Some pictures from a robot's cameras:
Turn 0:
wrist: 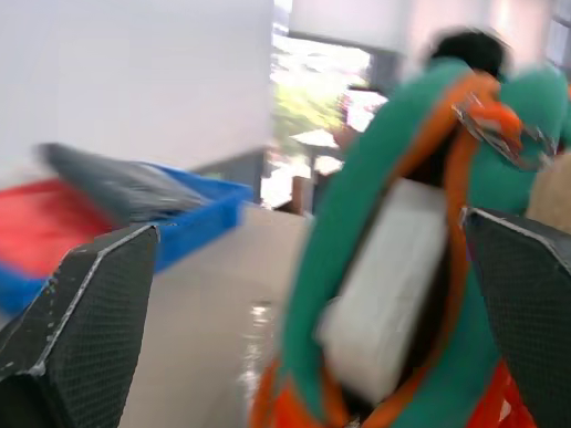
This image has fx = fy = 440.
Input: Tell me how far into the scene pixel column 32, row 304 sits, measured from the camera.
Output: 0.063 metres
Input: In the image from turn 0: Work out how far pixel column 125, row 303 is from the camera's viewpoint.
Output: 0.079 metres
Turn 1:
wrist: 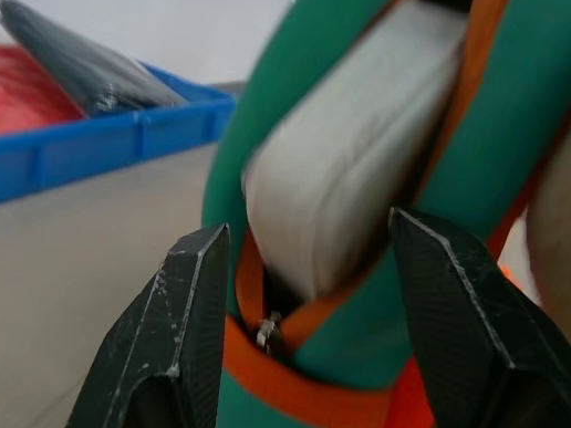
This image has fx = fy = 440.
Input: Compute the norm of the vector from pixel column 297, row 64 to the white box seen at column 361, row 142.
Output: 0.025 metres
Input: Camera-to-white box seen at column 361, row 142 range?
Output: 0.092 metres
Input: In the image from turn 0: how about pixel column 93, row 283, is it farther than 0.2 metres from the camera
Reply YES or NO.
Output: NO
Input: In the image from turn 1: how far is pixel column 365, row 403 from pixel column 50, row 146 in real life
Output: 0.321 metres
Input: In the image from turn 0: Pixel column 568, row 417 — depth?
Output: 0.068 metres
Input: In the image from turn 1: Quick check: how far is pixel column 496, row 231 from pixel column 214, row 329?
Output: 0.061 metres
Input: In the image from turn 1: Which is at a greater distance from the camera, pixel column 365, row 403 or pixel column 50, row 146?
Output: pixel column 50, row 146
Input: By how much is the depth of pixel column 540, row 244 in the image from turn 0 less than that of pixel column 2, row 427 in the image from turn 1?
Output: 0.116 metres
